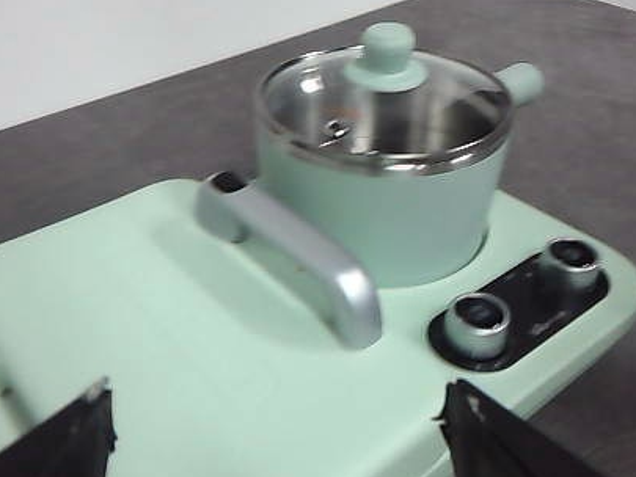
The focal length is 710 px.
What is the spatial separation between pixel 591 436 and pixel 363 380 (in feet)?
0.55

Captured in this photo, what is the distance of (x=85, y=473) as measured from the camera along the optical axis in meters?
0.10

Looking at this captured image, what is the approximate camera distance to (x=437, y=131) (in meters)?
0.44

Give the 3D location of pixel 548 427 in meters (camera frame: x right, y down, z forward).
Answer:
(0.133, 0.109, 0.422)

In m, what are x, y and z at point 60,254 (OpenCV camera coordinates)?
(-0.148, 0.010, 0.404)

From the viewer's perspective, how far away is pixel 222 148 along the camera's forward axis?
0.68 meters

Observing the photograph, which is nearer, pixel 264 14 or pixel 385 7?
pixel 264 14

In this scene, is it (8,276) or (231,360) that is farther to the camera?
(8,276)

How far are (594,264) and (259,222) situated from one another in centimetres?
19.9

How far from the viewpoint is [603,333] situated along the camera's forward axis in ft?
1.34

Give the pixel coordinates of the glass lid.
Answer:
[382, 102]

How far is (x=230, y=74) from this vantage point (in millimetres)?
818

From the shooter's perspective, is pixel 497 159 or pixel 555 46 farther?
pixel 555 46

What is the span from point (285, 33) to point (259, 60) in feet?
0.26

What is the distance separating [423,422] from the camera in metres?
0.32

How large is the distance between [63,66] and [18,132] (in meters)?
0.09

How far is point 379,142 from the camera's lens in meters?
0.43

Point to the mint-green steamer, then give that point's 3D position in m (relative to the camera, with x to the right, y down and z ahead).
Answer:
(382,190), at (0.035, -0.026, 0.391)

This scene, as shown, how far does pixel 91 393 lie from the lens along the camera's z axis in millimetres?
115
